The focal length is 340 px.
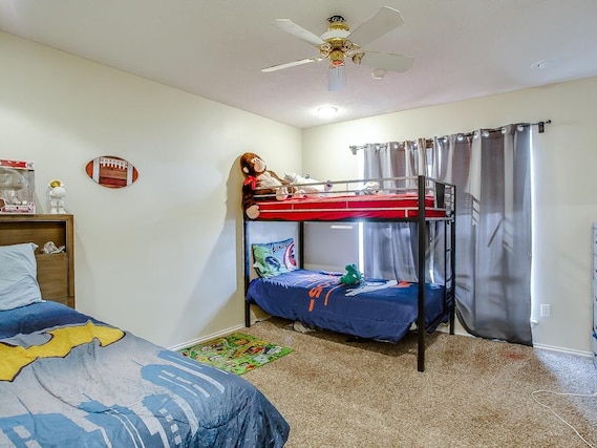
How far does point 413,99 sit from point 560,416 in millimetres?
2900

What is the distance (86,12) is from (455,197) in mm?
3399

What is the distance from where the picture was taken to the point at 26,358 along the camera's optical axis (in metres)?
1.32

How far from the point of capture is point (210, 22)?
7.07ft

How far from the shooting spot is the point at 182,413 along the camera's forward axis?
105cm

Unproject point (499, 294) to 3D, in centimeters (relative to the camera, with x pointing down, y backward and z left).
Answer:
(69, -327, -199)

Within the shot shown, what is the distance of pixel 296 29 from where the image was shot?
1757 mm

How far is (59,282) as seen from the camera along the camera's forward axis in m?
2.38

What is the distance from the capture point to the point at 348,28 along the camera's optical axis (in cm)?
213

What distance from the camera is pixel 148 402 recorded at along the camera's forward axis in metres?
1.06

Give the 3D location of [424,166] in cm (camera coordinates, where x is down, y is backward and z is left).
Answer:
(-64, -370, -140)

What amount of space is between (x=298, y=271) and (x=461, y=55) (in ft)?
9.66

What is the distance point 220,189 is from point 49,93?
164 centimetres

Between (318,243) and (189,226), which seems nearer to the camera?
(189,226)

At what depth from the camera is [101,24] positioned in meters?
2.21

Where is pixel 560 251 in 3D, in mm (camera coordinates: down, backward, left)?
(253, -3048, -2434)

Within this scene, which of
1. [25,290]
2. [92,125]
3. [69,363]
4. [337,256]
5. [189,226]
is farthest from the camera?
[337,256]

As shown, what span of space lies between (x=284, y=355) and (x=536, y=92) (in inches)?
134

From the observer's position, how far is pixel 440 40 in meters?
2.30

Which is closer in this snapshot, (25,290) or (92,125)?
(25,290)

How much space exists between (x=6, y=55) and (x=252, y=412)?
2.76 m

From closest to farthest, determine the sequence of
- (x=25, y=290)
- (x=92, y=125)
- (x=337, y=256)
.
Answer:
(x=25, y=290) < (x=92, y=125) < (x=337, y=256)

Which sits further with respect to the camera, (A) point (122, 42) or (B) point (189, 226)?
(B) point (189, 226)
